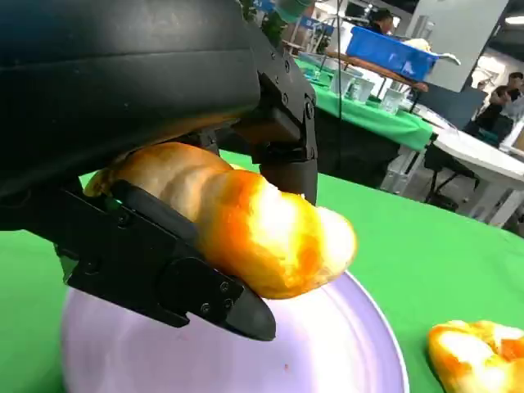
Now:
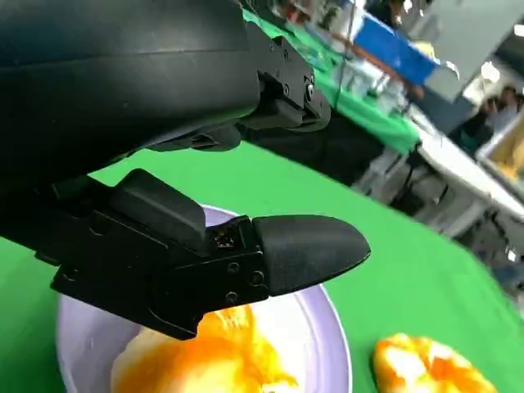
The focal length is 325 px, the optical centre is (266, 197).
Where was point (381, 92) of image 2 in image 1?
[384, 95]
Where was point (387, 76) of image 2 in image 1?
[387, 80]
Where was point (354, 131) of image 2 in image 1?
[364, 136]
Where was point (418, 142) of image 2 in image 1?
[433, 135]
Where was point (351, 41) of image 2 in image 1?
[344, 54]
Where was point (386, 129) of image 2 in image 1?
[396, 128]
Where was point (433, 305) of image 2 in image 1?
[487, 290]
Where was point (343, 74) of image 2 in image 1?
[341, 84]
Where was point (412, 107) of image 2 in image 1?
[419, 108]
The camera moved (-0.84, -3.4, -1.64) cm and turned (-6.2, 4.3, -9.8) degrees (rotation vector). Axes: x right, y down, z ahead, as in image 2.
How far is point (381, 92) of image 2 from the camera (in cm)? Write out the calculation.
In image 1: (384, 95)
Lens distortion: small
With the camera's turn undone = (384, 95) rotated by (6.2, -4.3, 9.8) degrees = (380, 78)
Disparity in y = 78 - 92 = -14 px
Pixels from centre = 78 - 197 = -119 px
Depth = (focal length * move down - pixels from centre * move ahead) / disparity = (325 * (-3.4) - (-119) * (-1.64)) / (-14) = (-1105 - 195.16) / (-14) = -1300.16 / (-14) = 92.9 cm
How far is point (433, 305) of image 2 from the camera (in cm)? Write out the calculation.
In image 1: (487, 290)
Lens distortion: small
With the camera's turn undone = (487, 290) rotated by (6.2, -4.3, 9.8) degrees = (433, 281)
Disparity in y = 281 - 305 = -24 px
Pixels from centre = 281 - 197 = 84 px
Depth = (focal length * move down - pixels from centre * move ahead) / disparity = (325 * (-3.4) - 84 * (-1.64)) / (-24) = (-1105 - (-137.76)) / (-24) = -967.24 / (-24) = 40.3 cm
